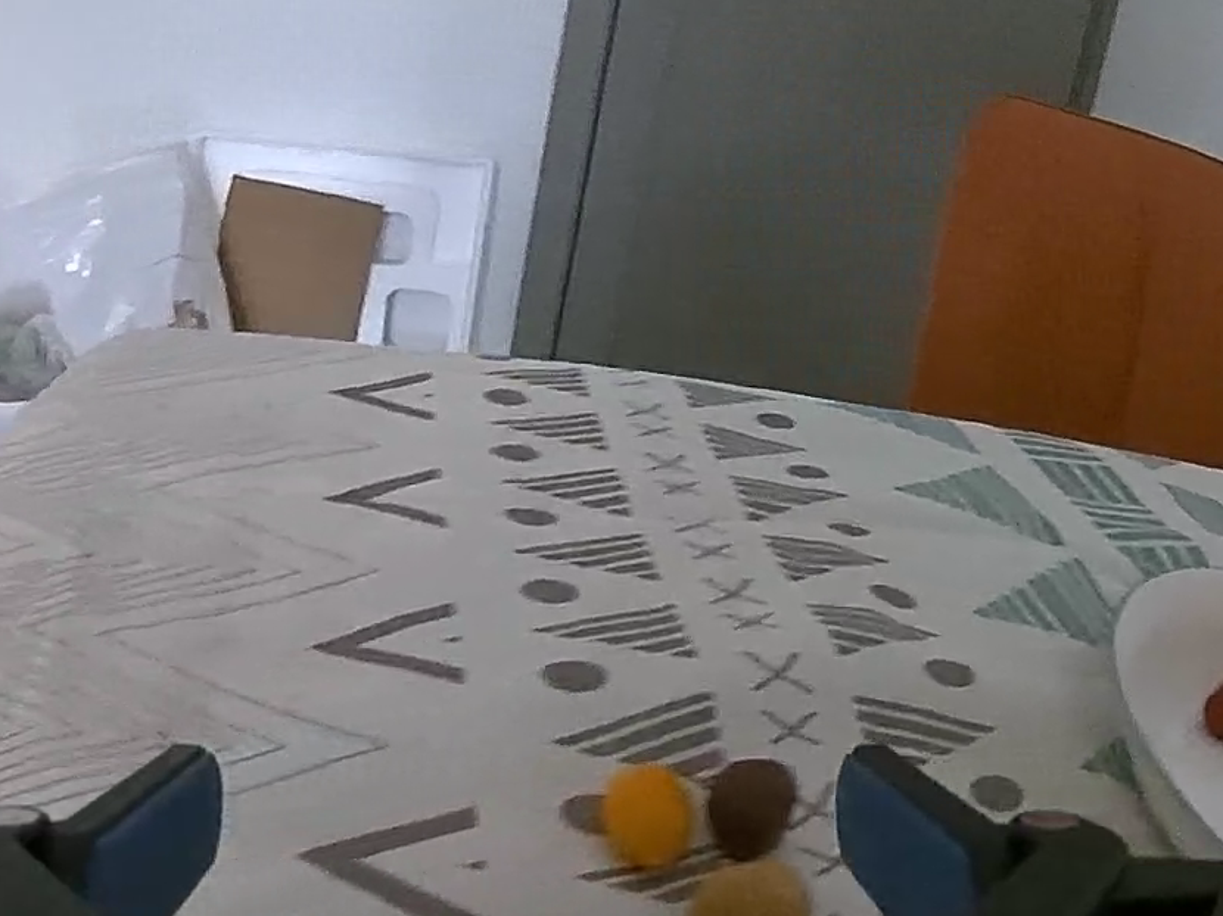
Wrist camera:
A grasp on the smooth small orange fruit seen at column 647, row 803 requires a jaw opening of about 0.023 m.
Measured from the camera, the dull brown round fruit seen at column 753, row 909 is 0.235 m away.
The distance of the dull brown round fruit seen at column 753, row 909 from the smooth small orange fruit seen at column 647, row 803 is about 0.040 m.
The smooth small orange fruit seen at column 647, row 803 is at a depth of 0.262 m.
